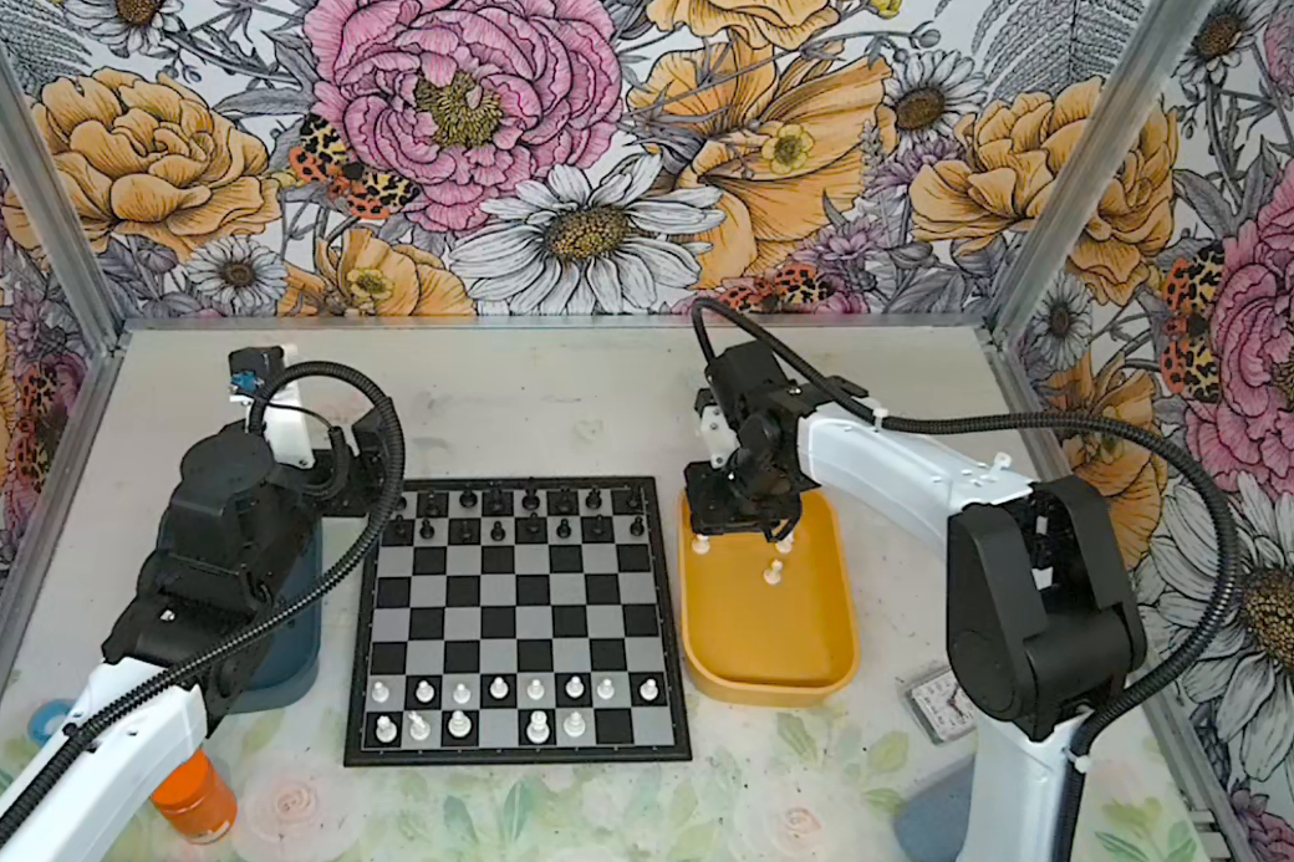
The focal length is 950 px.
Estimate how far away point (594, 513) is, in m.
1.028
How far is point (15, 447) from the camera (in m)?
1.068
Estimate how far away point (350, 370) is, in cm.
60.8
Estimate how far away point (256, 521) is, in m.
0.593
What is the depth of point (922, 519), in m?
0.610
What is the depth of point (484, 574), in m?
0.977
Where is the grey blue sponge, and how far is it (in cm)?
(933, 821), 83.4 cm
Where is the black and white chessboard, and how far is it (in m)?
(541, 628), 0.939 m
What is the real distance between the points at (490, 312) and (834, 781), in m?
0.705
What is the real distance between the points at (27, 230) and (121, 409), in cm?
23.2
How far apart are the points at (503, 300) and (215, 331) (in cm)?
38.4
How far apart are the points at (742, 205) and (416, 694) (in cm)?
67.9
